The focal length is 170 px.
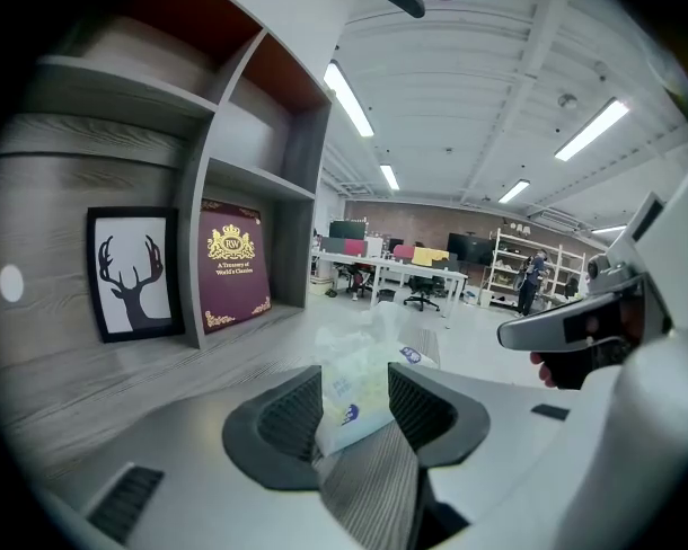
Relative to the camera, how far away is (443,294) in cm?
382.7

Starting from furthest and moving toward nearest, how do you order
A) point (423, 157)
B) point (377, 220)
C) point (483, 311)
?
1. point (377, 220)
2. point (483, 311)
3. point (423, 157)

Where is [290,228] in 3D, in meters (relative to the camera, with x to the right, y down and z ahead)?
(-0.135, -0.117, 0.411)

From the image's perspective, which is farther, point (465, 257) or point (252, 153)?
point (465, 257)

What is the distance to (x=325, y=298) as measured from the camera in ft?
9.368

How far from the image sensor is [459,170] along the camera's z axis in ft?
9.140

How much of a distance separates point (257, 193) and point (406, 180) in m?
4.562

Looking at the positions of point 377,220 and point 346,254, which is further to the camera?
point 377,220

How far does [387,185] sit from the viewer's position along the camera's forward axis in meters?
4.183

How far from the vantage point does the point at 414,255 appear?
2.134m

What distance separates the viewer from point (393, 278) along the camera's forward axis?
5021 mm

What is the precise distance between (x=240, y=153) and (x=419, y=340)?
55.6cm

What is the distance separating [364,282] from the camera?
3.194 meters

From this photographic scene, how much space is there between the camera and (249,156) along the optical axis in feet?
1.051

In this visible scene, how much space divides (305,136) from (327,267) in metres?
2.681

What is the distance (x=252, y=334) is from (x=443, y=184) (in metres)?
4.852

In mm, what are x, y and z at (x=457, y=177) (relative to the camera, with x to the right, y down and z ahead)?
(2515, -2225, 3064)
